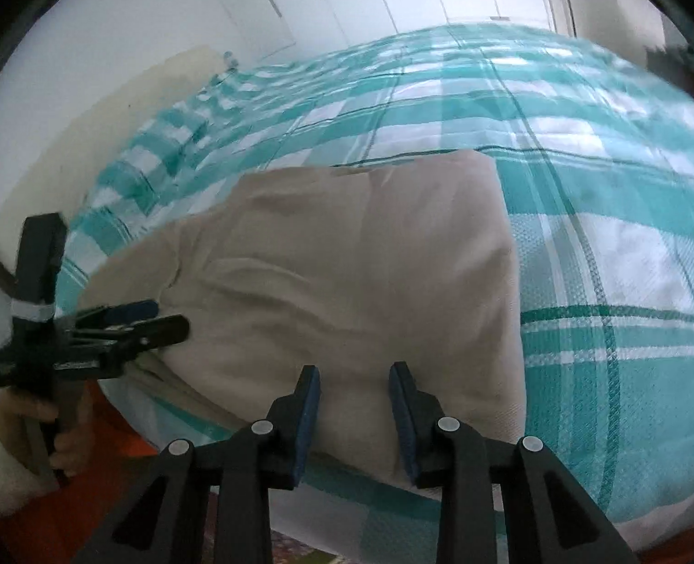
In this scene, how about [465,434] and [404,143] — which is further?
[404,143]

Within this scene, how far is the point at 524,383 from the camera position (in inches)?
3.64

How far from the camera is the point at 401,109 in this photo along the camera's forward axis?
32.6 centimetres

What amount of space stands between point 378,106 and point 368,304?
1.150 ft

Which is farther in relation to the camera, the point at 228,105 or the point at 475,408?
the point at 228,105

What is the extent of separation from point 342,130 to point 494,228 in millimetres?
292

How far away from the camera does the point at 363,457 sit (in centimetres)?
9.7

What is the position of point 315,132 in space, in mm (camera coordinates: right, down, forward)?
(-49, -229, 386)

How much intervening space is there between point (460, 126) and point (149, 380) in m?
0.38

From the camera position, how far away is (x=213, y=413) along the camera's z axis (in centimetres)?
14.0

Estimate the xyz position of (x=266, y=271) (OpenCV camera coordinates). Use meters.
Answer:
(-0.053, -0.008, 0.182)

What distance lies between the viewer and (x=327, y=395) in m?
0.12

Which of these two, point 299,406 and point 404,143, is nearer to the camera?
point 299,406

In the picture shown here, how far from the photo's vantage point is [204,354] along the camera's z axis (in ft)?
0.53

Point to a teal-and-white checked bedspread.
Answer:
(600, 261)

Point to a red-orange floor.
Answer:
[119, 426]

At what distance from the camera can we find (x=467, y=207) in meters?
0.15

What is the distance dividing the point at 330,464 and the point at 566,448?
0.11 meters

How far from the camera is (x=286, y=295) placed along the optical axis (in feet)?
0.54
